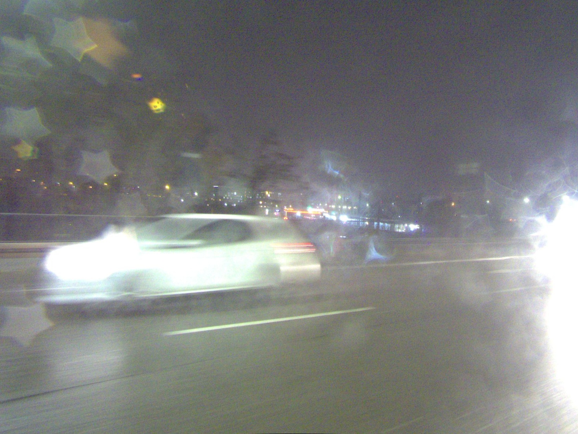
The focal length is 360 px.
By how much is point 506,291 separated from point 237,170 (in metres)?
12.4

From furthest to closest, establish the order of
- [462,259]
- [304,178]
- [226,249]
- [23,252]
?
[304,178], [462,259], [23,252], [226,249]

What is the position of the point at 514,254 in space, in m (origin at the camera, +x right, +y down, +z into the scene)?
(9.31, 1.50, 14.45)

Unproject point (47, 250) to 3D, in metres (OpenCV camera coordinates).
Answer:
(-5.00, 0.66, 7.48)

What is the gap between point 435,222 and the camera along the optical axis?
56.7ft

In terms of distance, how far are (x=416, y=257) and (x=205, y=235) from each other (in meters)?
8.30

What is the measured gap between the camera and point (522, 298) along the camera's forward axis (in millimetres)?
6584

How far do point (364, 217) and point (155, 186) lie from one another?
27.3 feet

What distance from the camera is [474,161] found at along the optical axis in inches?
530

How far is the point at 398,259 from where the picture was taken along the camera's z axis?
37.3 feet

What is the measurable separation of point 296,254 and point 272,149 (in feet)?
40.8

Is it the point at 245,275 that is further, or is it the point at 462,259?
the point at 462,259

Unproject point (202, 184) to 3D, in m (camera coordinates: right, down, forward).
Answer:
(-2.23, -0.80, 9.23)

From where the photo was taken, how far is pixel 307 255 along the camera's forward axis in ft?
21.8

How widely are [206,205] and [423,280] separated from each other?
11.9 metres

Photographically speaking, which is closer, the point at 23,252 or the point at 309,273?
the point at 309,273

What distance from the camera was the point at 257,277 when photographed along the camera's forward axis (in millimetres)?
6209

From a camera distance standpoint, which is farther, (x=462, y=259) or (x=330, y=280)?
(x=462, y=259)

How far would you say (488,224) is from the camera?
64.5ft

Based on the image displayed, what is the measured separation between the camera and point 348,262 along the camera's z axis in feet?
34.1

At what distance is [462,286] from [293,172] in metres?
10.4

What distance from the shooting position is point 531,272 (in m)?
9.88

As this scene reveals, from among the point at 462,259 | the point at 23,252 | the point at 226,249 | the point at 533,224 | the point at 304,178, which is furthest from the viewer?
the point at 533,224
